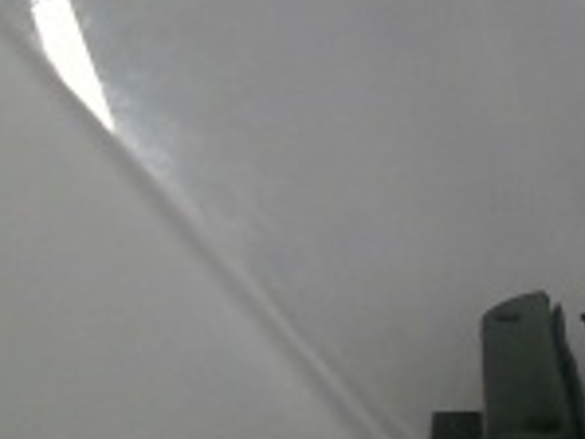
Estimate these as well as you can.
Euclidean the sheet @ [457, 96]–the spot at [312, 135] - 2.2cm
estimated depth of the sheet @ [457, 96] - 12.7cm
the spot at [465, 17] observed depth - 13.0cm
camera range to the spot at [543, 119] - 12.3cm
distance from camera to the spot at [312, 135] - 13.1cm
